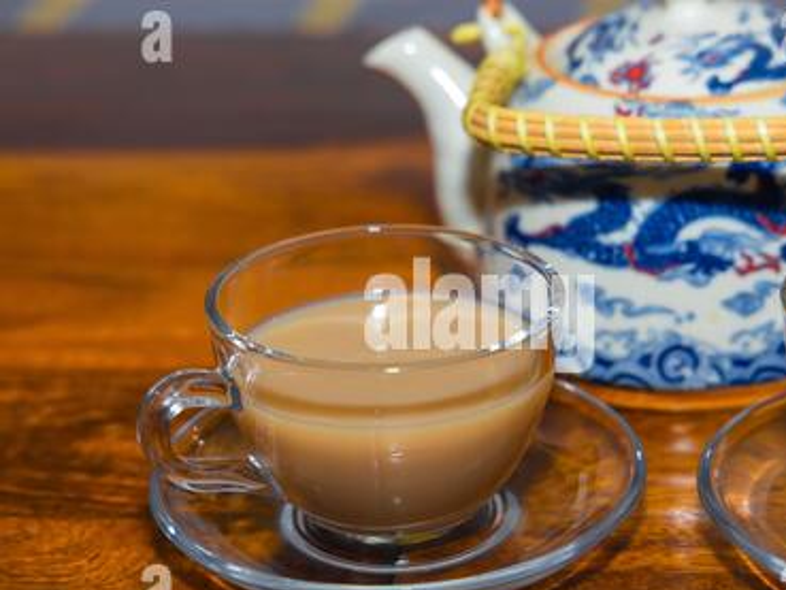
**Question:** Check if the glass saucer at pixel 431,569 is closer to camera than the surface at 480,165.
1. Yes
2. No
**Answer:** 1. Yes

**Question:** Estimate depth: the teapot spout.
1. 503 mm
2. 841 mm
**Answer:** 2. 841 mm

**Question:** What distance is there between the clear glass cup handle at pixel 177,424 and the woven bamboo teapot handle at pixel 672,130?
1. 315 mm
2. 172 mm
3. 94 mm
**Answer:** 2. 172 mm

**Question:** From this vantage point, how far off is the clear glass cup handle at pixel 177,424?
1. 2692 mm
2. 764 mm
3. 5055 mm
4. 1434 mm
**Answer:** 2. 764 mm

